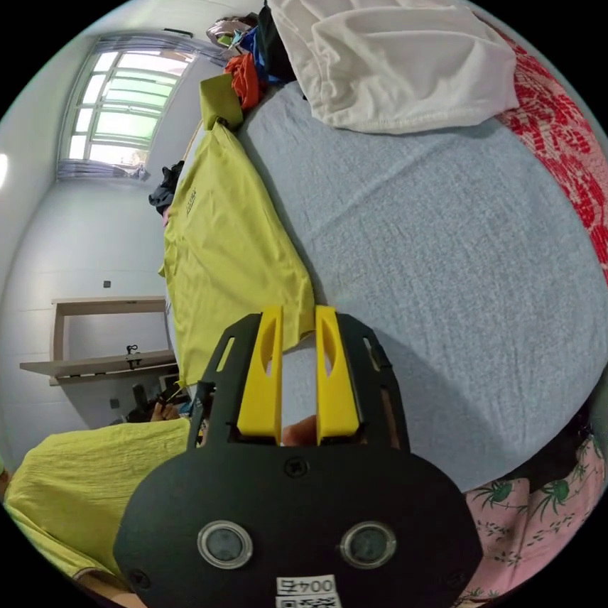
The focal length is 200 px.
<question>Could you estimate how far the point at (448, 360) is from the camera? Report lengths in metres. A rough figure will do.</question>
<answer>0.15 metres</answer>
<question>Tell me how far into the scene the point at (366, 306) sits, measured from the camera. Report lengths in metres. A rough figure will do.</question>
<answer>0.21 metres</answer>
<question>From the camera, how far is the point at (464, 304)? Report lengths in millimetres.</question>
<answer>146 millimetres</answer>
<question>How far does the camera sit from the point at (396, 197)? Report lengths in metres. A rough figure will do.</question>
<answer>0.19 metres</answer>
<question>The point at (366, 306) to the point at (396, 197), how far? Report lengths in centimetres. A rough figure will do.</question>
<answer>13 centimetres</answer>
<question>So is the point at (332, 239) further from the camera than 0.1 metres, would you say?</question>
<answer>Yes</answer>
